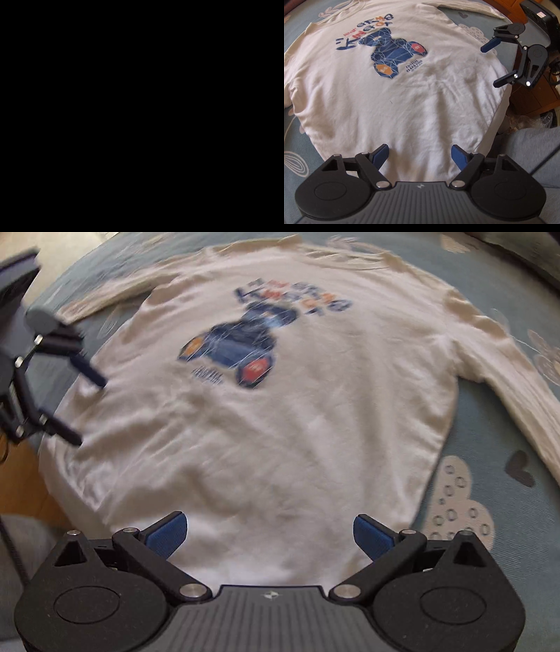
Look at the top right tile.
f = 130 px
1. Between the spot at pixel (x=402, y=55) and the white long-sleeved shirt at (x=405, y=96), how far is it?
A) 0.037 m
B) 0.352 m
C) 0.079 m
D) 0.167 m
C)
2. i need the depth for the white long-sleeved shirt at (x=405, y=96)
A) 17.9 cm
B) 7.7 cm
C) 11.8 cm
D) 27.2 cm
A)
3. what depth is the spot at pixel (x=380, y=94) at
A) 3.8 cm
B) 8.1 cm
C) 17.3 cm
C)
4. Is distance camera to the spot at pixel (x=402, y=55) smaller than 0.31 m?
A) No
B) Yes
B)
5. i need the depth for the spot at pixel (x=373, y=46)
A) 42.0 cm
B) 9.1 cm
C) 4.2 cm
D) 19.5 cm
D)
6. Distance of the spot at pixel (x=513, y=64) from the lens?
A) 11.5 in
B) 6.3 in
A)
